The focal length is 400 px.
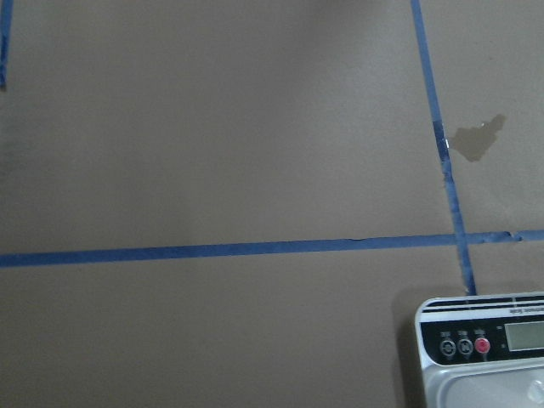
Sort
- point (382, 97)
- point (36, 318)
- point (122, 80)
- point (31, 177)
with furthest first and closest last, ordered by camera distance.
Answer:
1. point (382, 97)
2. point (122, 80)
3. point (31, 177)
4. point (36, 318)

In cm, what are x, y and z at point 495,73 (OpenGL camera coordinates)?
(23.2, 13.8, -40.8)

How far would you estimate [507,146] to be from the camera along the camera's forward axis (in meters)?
0.390

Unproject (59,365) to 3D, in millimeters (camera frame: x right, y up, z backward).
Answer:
(-163, -122, -301)

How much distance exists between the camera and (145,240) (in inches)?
12.99

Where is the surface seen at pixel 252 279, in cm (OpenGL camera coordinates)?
(-1.7, -6.1, -33.1)

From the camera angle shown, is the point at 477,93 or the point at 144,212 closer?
the point at 144,212

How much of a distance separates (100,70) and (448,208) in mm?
343

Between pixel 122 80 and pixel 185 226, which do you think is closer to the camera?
pixel 185 226

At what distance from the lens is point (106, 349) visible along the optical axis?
307 mm

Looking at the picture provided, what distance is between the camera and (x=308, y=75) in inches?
15.05

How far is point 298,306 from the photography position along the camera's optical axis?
0.330m

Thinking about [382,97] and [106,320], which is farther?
[382,97]

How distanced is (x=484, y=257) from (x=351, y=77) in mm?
209

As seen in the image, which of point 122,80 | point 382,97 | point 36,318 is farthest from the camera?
point 382,97

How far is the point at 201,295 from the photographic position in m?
0.324

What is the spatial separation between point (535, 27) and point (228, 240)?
0.405 meters

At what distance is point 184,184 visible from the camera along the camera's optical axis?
34.5 centimetres

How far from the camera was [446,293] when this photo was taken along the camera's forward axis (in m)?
0.347

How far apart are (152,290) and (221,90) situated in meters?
0.189

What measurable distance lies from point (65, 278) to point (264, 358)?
172 millimetres

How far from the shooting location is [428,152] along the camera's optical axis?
1.240 feet

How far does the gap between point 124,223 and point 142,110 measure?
104 millimetres
